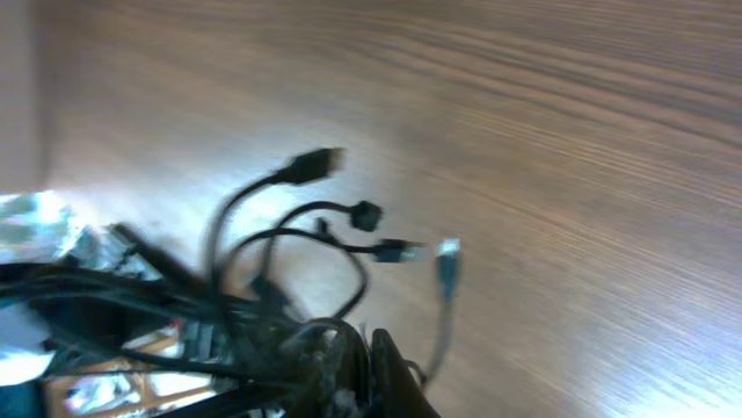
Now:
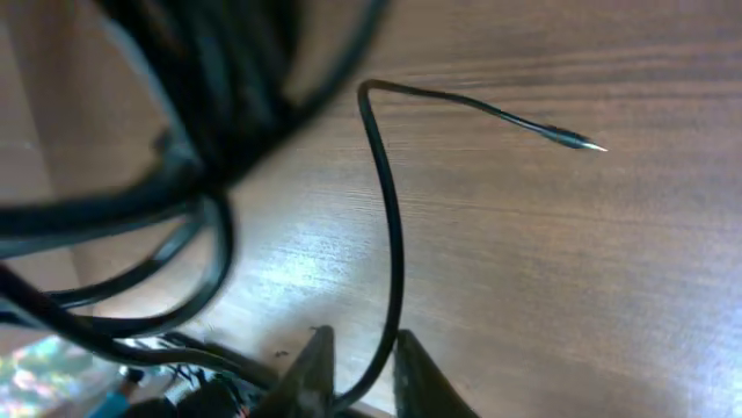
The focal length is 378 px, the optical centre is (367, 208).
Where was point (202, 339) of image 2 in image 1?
[150, 242]
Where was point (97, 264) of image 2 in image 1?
[63, 135]
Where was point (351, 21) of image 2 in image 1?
out of view
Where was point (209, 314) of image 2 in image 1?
[164, 218]
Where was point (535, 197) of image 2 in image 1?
[536, 198]
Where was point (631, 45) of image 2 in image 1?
[692, 72]
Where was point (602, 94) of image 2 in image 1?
[642, 114]
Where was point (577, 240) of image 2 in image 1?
[563, 253]
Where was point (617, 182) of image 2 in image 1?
[623, 207]
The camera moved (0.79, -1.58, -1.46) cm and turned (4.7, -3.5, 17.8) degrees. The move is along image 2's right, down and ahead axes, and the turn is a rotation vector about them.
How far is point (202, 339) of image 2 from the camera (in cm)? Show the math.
In image 1: (150, 242)
Lens distortion: small
Without the rotation = (150, 242) rotated by (-4.7, 3.5, -17.8) degrees = (201, 332)
Shift in y = 332 - 339 = -7 px, too small to triangulate
Depth ≈ 57.8 cm
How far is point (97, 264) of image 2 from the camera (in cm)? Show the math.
In image 1: (63, 135)
Lens distortion: small
Without the rotation = (63, 135) rotated by (-4.7, 3.5, -17.8) degrees = (97, 257)
Shift in y = 257 - 264 = -7 px, too small to triangulate
Depth ≈ 74.6 cm
